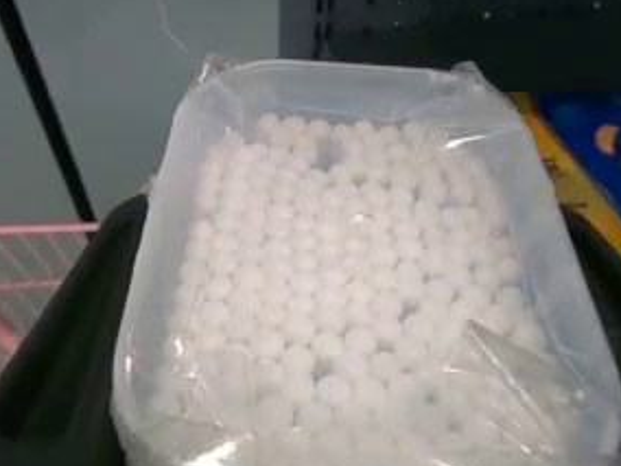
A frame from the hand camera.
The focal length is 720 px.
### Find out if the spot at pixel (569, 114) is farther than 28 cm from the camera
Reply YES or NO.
YES.

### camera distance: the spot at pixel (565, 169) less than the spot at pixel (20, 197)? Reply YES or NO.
YES.

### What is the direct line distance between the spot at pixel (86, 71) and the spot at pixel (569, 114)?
About 169.0 cm.

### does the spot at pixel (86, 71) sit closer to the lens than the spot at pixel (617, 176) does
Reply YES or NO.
NO.

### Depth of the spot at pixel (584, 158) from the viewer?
About 42.3 cm.

